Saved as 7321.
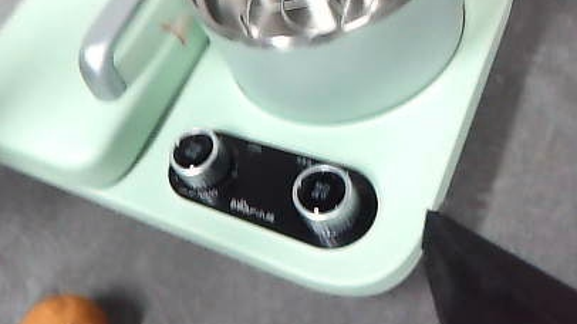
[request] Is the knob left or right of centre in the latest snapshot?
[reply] left
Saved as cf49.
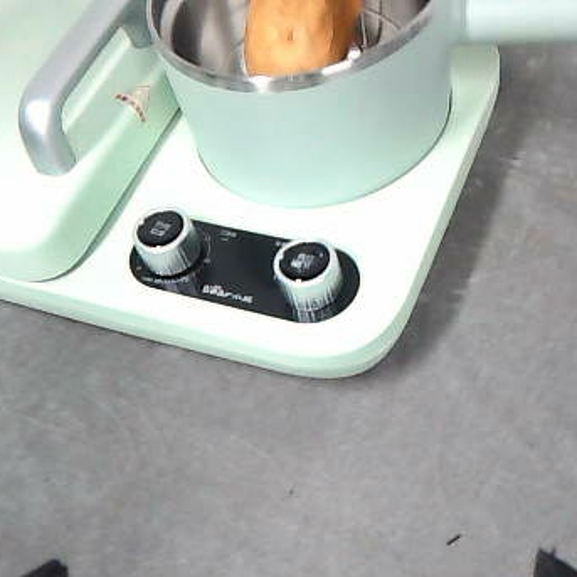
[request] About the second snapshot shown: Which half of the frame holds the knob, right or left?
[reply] left
